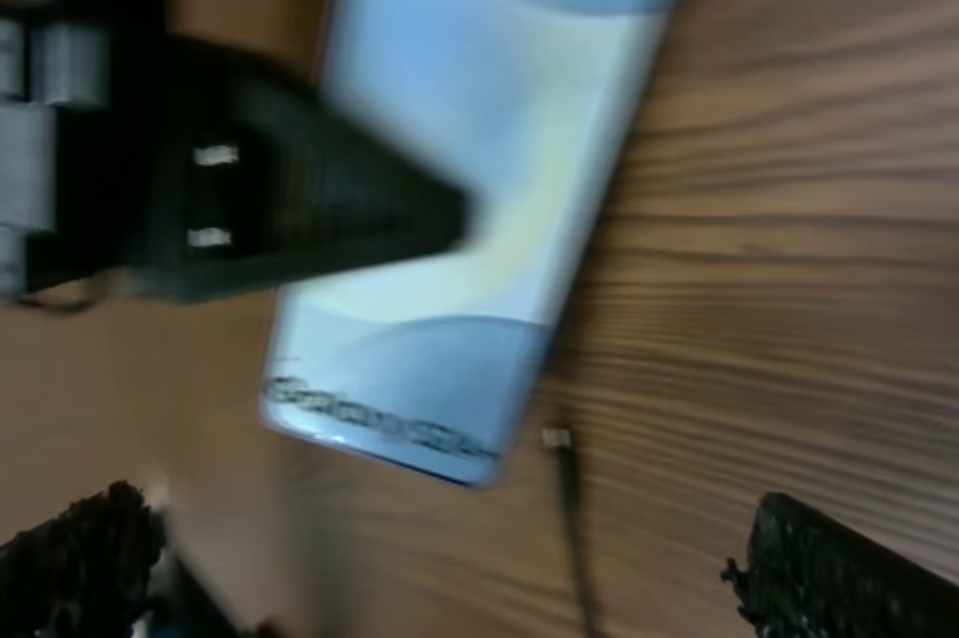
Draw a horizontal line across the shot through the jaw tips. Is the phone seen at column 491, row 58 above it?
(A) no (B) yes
(B)

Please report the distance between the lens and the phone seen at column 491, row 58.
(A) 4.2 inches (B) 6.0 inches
(B)

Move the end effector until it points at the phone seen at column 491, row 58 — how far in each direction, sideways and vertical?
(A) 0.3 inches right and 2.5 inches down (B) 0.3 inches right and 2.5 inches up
(B)

